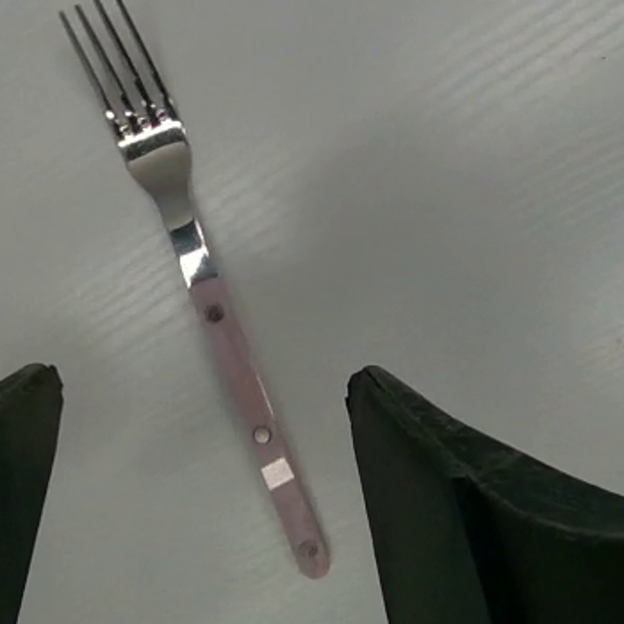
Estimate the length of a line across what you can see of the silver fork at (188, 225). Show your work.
Real size ≈ 21.1 cm
Endpoints: (92, 3), (327, 544)
Size in pixels = √((327 - 92)² + (544 - 3)²) = 590 px
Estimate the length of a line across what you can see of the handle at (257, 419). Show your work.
Real size ≈ 11.7 cm
Endpoints: (203, 280), (320, 577)
Size in pixels = √((320 - 203)² + (577 - 280)²) = 319 px
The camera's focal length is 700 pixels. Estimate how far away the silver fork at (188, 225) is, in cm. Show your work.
Distance = focal length · real size / size in pixels = 700 · 21.1 / 590 = 25.0 cm
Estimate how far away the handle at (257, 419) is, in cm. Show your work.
Distance = focal length · real size / size in pixels = 700 · 11.7 / 319 = 25.7 cm
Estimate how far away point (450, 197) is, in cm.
23.4
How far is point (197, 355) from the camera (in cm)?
25.2
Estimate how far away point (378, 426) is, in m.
0.12
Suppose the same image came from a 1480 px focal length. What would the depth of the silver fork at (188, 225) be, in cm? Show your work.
Distance = focal length · real size / size in pixels = 1480 · 21.1 / 590 = 52.9 cm
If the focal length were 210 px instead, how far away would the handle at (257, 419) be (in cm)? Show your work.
Distance = focal length · real size / size in pixels = 210 · 11.7 / 319 = 7.7 cm
